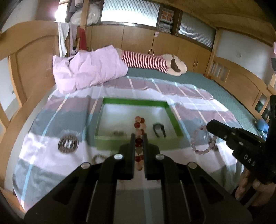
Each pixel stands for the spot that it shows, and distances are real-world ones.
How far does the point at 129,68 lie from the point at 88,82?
0.556 metres

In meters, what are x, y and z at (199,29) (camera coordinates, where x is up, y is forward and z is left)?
(1.217, 1.066, -0.933)

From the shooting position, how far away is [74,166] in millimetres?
238

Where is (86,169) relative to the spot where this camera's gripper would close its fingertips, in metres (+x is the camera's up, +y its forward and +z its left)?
(-0.008, -0.071, 0.036)

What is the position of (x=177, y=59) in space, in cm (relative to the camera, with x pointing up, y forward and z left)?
(59.5, 109.6, -46.7)

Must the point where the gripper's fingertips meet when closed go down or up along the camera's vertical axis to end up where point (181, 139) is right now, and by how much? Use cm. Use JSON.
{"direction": "down", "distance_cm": 6.4}

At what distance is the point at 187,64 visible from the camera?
138.8 cm

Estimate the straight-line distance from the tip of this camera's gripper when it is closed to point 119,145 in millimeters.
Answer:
183

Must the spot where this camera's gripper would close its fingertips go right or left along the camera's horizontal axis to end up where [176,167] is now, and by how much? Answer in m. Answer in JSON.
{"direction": "right", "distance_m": 0.027}

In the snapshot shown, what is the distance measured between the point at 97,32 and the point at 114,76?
778 mm

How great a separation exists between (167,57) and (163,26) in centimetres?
64.1

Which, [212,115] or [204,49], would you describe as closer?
[212,115]

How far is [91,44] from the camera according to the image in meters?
1.017

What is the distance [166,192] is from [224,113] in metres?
0.866

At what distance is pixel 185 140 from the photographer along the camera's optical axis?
389 mm

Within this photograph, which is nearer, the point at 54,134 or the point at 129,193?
the point at 129,193

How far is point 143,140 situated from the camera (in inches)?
4.18

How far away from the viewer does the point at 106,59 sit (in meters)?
0.682

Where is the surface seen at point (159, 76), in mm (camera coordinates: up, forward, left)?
(312, 951, -202)

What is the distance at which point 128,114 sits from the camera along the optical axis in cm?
45.8

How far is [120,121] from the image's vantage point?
1.379 feet

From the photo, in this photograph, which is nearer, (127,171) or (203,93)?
(127,171)

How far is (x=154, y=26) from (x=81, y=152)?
149.9cm

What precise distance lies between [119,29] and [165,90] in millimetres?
934

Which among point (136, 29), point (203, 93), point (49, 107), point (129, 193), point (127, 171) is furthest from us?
point (136, 29)

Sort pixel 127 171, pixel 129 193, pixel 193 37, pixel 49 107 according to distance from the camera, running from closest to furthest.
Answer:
pixel 127 171 → pixel 129 193 → pixel 49 107 → pixel 193 37

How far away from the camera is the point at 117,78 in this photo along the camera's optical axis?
2.472ft
